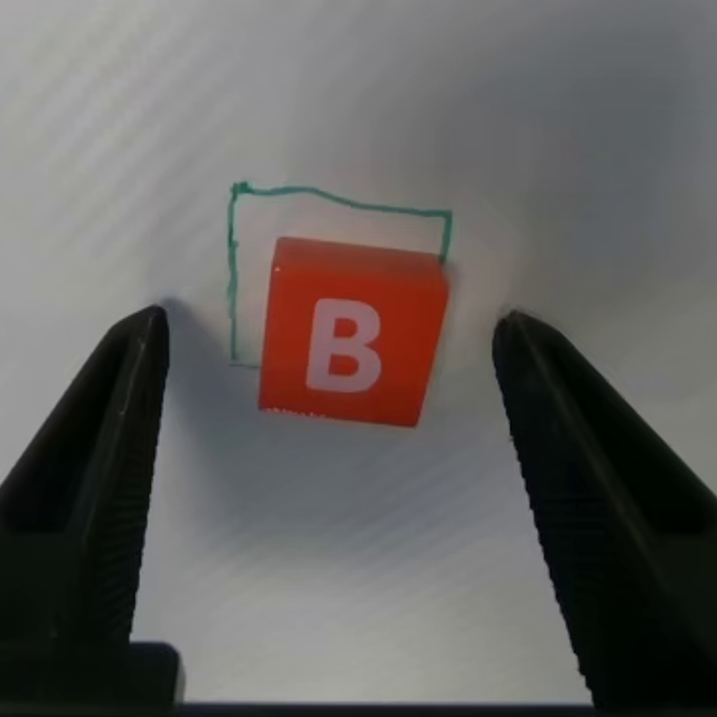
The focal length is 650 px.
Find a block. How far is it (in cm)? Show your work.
Location: (355, 317)
Opposite edges: (342, 419), (364, 247)
Span in the image = √((364 − 342)² + (419 − 247)²) = 173 px
True span ≈ 3.1 cm
Distance = focal length × true span / span in the image = 650 × 3.1 / 173 = 11.6 cm
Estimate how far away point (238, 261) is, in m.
0.121
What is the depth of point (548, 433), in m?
0.098
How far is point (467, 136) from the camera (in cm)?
10.9
